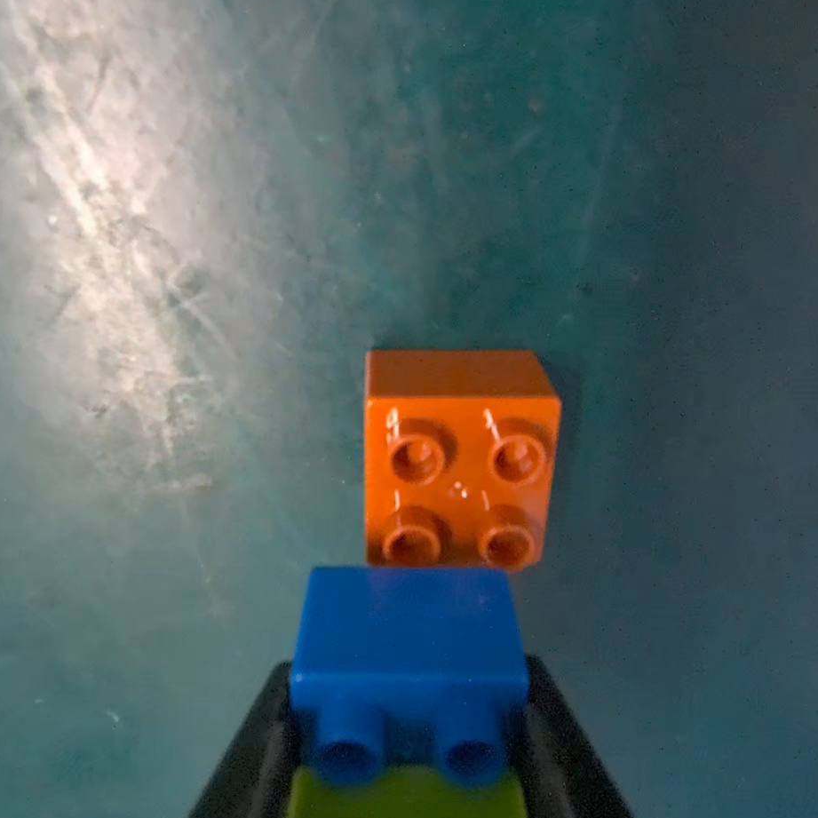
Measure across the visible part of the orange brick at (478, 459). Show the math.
True size ≈ 3.0 cm
Opposite edges: (365, 454), (553, 463)
Apparent size = √((553 − 365)² + (463 − 454)²) = 188 px
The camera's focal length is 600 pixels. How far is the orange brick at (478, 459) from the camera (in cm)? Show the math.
Distance = focal length × true size ÷ apparent size = 600 × 3.0 ÷ 188 = 9.6 cm
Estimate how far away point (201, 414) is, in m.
0.116
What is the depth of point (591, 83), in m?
0.096
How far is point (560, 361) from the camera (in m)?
0.114
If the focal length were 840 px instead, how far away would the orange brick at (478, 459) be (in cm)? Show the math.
Distance = focal length × true size ÷ apparent size = 840 × 3.0 ÷ 188 = 13.4 cm
